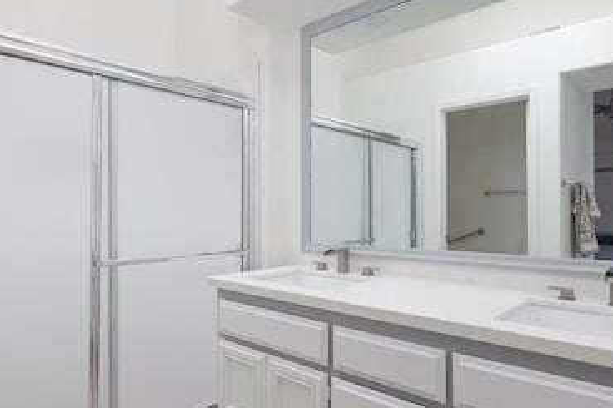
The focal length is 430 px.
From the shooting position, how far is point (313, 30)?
229 centimetres

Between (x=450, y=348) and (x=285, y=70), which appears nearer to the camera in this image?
(x=450, y=348)

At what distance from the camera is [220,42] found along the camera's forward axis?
264 cm

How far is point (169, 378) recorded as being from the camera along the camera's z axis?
7.02ft

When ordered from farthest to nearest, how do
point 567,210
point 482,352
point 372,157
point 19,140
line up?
point 372,157, point 19,140, point 567,210, point 482,352

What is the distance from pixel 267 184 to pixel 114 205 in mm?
774

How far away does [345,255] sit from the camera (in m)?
2.04

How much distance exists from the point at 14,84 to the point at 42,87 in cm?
9

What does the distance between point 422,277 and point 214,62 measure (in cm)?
180

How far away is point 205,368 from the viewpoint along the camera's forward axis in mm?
2285

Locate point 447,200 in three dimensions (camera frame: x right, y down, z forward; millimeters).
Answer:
(613, -14, 1787)

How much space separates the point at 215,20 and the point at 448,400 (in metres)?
2.43

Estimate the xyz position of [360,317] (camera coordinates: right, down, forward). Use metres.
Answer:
(0.18, 0.37, 1.38)

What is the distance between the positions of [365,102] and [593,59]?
3.29 ft

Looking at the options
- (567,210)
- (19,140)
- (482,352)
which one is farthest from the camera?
(19,140)

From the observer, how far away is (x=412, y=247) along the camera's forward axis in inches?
75.3

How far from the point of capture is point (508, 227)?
1579 millimetres

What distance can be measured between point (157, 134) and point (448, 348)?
163 centimetres

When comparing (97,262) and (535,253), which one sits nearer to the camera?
(535,253)

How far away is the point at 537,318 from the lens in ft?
4.30

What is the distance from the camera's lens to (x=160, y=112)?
2127mm

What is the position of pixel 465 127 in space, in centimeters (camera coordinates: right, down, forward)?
(67, -32, 172)

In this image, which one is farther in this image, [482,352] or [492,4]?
[492,4]
